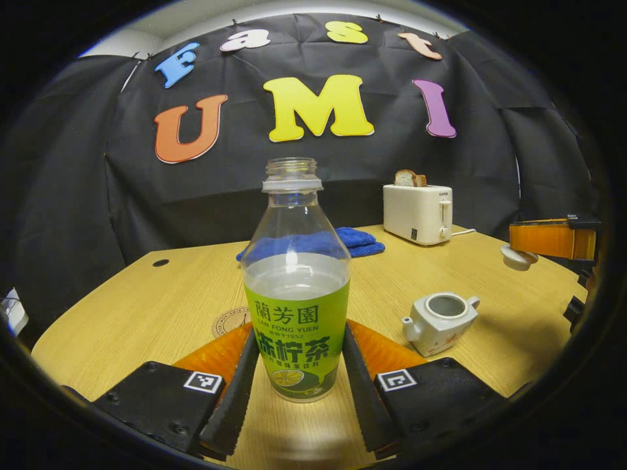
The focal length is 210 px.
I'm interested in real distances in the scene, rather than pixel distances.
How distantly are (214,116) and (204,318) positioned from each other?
0.676 meters

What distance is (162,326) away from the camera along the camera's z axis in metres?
0.207

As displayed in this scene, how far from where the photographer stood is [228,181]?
1.883 feet

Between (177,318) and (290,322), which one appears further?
(177,318)

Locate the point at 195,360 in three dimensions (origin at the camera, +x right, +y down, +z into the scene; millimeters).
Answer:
(-58, 72, 74)

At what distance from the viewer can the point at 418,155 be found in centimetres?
61.6

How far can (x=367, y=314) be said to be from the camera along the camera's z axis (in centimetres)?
23.5

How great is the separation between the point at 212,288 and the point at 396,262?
346mm

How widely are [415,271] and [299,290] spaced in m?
0.314

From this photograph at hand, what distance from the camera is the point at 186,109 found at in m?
0.512

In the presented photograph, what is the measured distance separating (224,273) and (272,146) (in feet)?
1.424

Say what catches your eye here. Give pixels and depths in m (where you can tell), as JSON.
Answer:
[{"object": "water bottle", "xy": [298, 281]}, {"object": "table", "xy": [153, 307], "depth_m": 0.248}]

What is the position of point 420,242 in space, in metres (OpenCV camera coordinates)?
(0.253, 0.019, 0.445)

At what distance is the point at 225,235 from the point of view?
61.4cm

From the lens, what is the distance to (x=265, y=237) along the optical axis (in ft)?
0.305

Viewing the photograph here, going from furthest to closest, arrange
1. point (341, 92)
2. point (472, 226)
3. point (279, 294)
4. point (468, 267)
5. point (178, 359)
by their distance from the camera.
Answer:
1. point (472, 226)
2. point (341, 92)
3. point (468, 267)
4. point (178, 359)
5. point (279, 294)

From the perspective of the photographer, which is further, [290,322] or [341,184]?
[341,184]

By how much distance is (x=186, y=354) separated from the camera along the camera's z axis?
0.164 meters
